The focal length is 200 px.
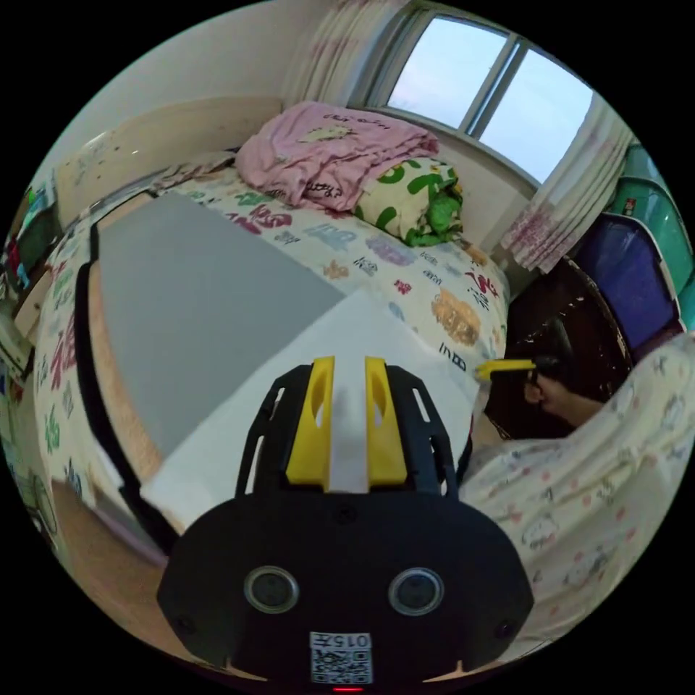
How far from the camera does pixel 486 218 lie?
1137mm

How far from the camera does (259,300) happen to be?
48.0 centimetres

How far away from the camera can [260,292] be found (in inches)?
19.55

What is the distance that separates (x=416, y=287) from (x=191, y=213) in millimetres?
1081

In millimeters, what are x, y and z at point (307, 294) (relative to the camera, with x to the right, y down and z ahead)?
(-114, -166, 535)

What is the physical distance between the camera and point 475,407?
1.715ft

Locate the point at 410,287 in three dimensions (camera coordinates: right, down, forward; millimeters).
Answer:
(228, -251, 707)

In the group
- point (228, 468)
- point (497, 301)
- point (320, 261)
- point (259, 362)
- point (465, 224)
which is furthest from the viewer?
point (465, 224)

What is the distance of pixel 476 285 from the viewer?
2.940ft

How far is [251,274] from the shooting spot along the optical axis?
520mm

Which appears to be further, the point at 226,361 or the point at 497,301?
the point at 497,301

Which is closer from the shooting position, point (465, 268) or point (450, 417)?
point (450, 417)

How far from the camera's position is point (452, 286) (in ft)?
2.674

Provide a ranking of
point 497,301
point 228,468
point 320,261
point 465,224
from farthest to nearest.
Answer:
point 465,224
point 497,301
point 320,261
point 228,468

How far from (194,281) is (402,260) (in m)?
0.771

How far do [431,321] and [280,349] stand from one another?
483 millimetres

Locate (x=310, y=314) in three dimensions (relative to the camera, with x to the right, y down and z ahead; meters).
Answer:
(-0.097, -0.103, 0.502)

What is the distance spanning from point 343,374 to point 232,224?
75.7 centimetres

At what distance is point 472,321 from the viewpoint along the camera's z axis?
0.713 metres

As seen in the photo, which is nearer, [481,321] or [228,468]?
[228,468]

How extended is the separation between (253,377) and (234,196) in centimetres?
106.6

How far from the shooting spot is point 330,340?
1.572ft

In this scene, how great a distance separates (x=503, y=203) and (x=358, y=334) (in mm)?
1617
